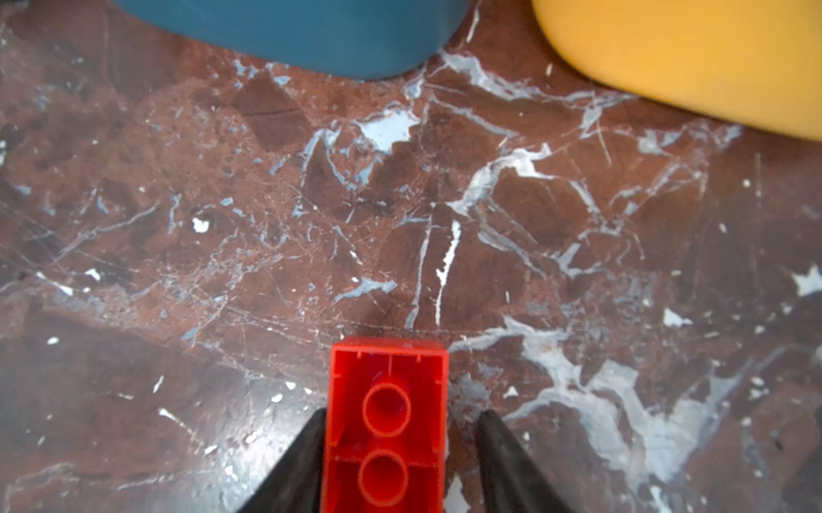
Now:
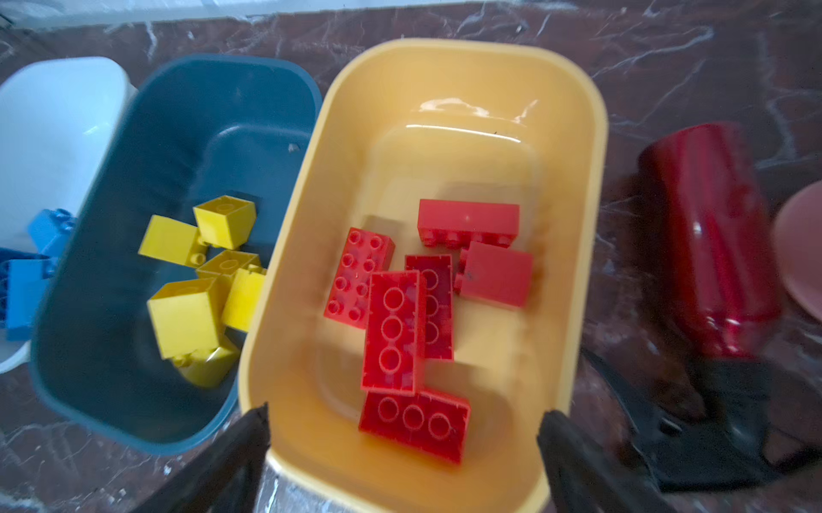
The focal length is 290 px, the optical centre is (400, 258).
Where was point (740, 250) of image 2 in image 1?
out of view
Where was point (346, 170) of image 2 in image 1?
out of view
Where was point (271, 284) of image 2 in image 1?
out of view
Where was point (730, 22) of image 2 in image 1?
out of view
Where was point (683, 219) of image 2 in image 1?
out of view
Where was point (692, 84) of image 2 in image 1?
out of view
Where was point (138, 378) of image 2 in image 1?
out of view
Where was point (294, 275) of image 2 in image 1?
out of view
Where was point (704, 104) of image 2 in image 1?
out of view
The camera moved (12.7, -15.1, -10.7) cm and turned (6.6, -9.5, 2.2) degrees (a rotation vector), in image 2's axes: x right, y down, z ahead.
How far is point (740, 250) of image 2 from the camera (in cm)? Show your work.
Same point in image 1: out of view, so can't triangulate
Depth ≈ 14.9 cm
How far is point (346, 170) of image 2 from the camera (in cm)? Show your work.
Same point in image 1: out of view, so can't triangulate
Depth ≈ 21.3 cm
